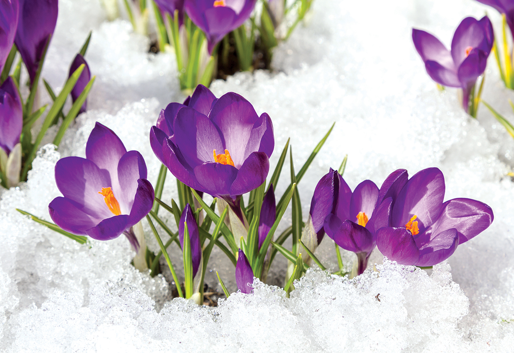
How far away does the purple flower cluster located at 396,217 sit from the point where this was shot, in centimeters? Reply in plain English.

Maybe 28.3 cm.

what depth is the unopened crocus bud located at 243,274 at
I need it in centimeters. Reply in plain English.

Close to 28.8 cm.

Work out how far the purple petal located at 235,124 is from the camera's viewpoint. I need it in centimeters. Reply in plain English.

It's roughly 27.8 cm from the lens.

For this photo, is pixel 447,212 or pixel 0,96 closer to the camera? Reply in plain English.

Pixel 447,212, I think.

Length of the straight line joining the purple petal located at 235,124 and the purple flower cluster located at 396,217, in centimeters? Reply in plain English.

About 8.3 cm.

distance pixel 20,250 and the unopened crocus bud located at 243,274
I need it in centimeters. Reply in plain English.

It comes to 13.4 cm.

